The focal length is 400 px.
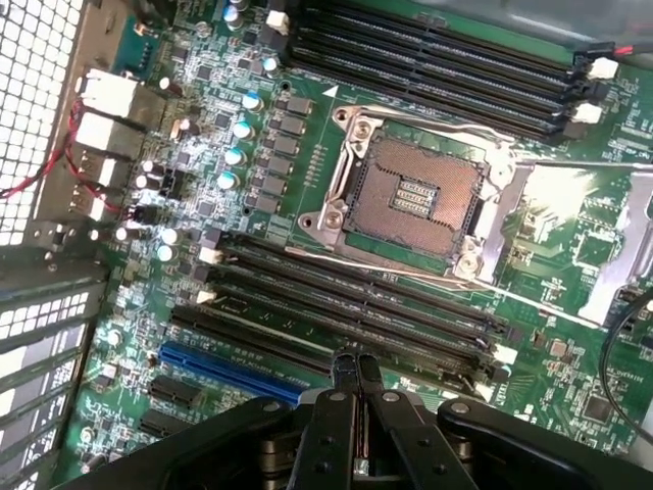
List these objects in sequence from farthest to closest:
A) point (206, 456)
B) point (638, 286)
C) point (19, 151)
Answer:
point (638, 286) > point (19, 151) > point (206, 456)

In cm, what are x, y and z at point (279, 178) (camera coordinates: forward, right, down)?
(20.2, -2.3, -3.6)

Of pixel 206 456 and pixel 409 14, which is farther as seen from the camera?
pixel 409 14

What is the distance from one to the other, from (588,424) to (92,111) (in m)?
0.282

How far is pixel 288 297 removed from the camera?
0.203 meters

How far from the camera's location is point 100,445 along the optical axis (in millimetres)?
223

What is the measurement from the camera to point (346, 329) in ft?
0.672

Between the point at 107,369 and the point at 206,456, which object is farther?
the point at 107,369

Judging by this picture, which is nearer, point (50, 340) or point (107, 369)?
point (50, 340)

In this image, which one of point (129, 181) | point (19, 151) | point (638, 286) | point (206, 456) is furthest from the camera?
point (129, 181)

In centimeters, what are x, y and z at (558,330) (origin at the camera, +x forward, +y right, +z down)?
(19.6, 11.5, 4.0)

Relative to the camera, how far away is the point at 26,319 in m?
0.167

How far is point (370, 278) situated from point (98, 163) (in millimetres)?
147

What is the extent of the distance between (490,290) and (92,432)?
8.97 inches

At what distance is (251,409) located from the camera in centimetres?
10.0

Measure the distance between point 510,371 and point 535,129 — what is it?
0.119 meters

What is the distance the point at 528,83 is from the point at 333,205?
0.358ft

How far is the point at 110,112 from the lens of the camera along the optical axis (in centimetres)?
18.1

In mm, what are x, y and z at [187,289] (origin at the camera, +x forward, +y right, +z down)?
(213, -74, 21)

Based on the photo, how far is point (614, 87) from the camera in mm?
188

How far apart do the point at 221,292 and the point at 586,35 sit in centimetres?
20.8

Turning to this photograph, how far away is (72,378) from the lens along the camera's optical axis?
21.6 cm

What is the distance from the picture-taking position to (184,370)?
216 mm
